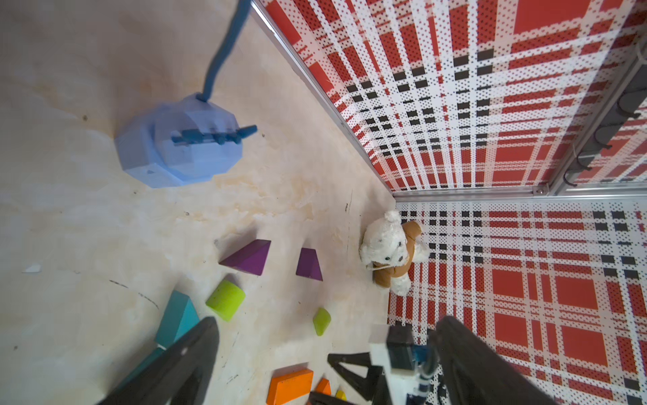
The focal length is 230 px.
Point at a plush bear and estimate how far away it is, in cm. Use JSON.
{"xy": [389, 249], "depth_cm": 55.6}
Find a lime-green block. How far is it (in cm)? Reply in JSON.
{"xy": [225, 300], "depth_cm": 25.1}
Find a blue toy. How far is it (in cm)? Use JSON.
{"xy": [178, 145], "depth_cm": 14.3}
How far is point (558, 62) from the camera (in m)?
0.35
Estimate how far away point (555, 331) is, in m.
0.59
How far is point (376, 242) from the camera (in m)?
0.56
